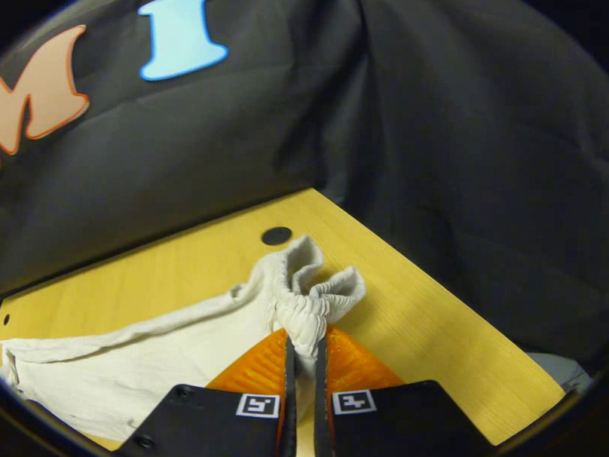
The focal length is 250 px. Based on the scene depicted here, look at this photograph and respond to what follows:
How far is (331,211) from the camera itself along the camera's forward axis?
1.377 feet

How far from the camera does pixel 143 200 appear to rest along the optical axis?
1.139 feet

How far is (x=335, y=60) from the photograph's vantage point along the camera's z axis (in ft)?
1.116

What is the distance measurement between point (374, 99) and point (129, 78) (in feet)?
1.528

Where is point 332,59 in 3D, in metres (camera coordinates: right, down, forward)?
(0.053, -0.348, 0.337)

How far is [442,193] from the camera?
1.446 feet

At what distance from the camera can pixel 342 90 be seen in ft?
1.270

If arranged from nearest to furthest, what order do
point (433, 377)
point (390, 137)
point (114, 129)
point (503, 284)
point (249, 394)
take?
point (249, 394) → point (433, 377) → point (114, 129) → point (503, 284) → point (390, 137)

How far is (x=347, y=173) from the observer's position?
0.519 meters

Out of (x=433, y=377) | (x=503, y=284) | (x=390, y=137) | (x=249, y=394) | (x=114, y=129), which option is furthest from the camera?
(x=390, y=137)

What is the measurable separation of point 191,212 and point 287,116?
0.262 metres

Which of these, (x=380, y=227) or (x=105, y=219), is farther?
(x=380, y=227)

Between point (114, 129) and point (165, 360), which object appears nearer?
point (165, 360)

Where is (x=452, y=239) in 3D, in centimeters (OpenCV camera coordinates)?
(31.7, 2.7, 44.7)

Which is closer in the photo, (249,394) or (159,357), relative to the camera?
(249,394)

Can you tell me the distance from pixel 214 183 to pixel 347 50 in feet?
1.255

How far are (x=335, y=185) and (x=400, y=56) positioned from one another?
0.368 m

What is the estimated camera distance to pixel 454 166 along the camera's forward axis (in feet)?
1.281

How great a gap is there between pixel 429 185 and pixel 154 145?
52.7 centimetres

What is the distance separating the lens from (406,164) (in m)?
0.483

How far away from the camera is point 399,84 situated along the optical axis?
0.394 meters

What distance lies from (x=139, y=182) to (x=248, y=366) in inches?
14.85

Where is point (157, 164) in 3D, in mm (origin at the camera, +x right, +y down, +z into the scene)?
(-237, -116, 324)
